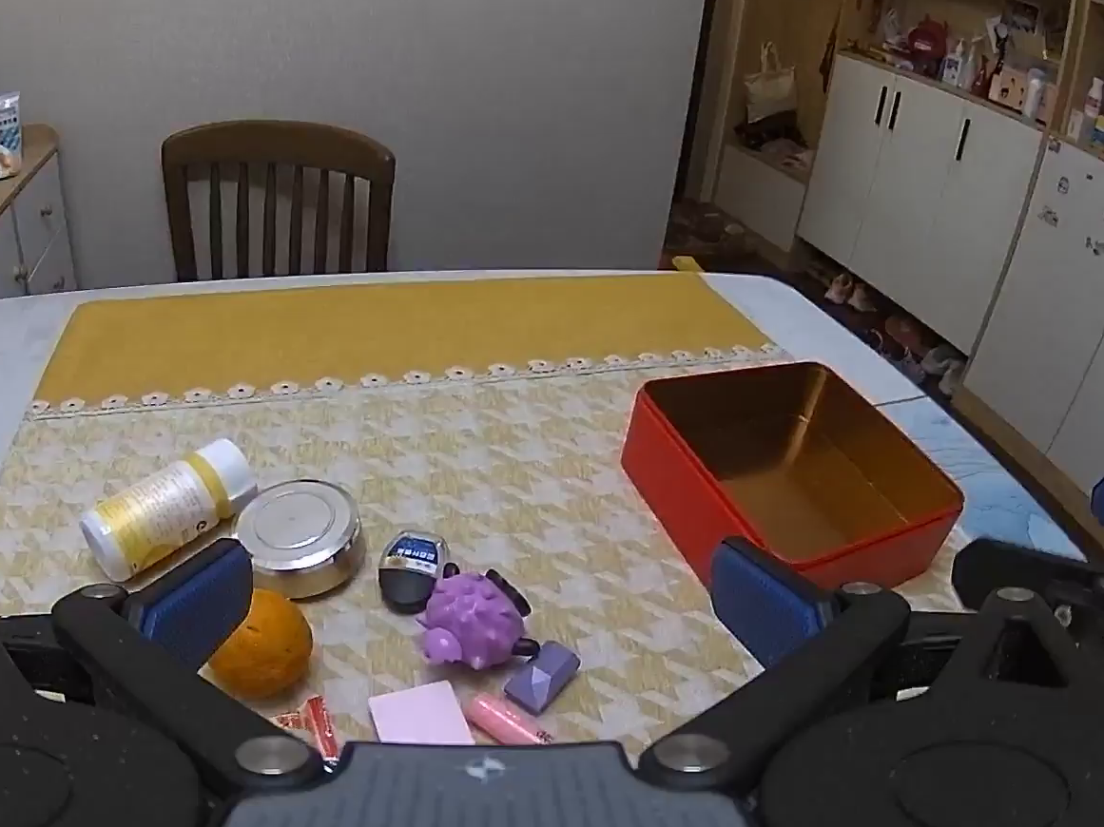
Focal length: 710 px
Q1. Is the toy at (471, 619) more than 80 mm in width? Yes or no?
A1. No

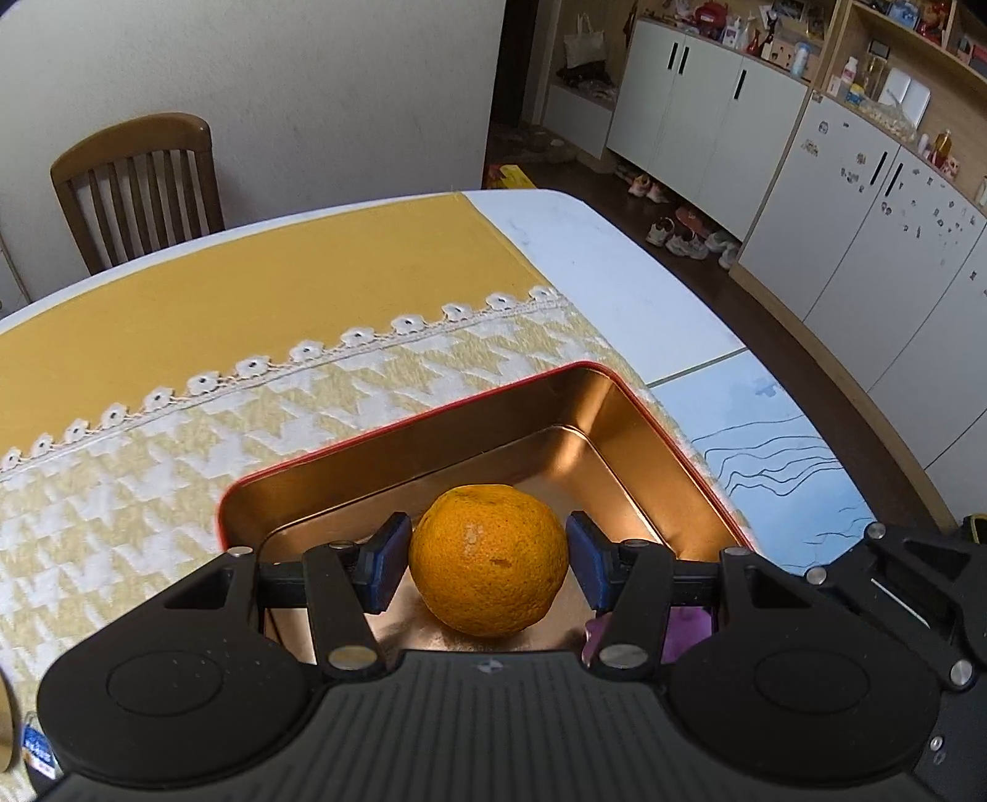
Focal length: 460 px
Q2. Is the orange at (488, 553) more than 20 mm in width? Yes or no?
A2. Yes

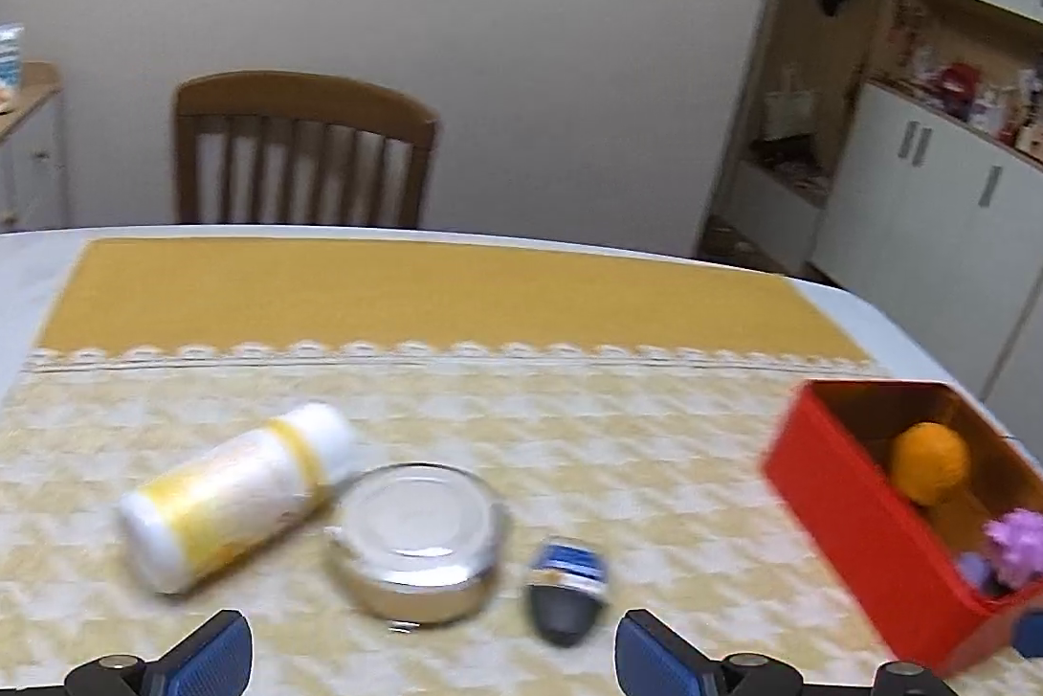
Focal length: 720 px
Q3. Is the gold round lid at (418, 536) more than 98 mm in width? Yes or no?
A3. No

